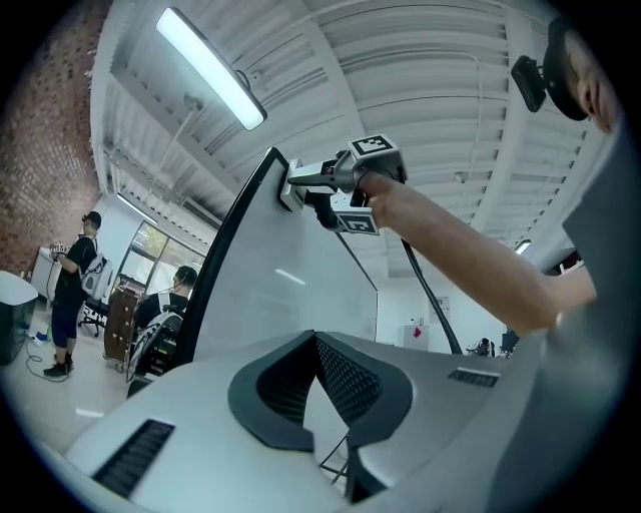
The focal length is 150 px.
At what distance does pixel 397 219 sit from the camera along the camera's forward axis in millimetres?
184

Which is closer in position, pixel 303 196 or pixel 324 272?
pixel 303 196

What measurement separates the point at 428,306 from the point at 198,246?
650.1 centimetres

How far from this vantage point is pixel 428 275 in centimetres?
326.2

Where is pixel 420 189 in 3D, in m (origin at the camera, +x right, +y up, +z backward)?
(1.253, 0.751, -1.578)

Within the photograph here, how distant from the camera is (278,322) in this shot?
0.27 meters

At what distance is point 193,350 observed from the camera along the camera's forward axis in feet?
0.45

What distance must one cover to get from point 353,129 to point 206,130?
159.0 cm

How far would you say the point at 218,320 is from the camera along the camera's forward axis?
176 mm

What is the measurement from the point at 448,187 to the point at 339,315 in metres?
2.02

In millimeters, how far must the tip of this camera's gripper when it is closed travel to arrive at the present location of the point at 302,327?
257

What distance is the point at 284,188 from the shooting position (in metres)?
0.29

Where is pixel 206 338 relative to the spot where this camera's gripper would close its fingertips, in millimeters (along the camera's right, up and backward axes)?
(-151, -60, -46)

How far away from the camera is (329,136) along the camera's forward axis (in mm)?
1259

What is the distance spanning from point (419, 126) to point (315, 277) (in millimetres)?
1587

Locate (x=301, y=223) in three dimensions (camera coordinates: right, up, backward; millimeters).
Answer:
(-38, 68, -371)

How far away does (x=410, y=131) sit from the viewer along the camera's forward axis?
103.6 cm

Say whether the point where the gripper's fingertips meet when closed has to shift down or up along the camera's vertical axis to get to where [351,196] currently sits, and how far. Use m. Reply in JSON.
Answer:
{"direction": "up", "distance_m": 0.135}

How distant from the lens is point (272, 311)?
0.860 ft

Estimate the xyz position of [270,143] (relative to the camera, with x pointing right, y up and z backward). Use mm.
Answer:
(-493, 1143, -1382)

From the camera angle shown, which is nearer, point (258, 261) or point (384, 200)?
point (384, 200)

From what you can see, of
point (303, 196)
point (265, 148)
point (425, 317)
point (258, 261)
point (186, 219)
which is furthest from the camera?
point (425, 317)

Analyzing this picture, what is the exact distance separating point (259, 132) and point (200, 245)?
4335 millimetres

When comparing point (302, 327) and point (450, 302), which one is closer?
point (302, 327)

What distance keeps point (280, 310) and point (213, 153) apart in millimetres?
2192

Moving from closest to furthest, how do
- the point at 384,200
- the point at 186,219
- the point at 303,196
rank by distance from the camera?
the point at 384,200, the point at 303,196, the point at 186,219

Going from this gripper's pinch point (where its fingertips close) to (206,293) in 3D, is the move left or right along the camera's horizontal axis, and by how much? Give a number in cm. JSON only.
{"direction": "left", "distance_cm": 15.1}
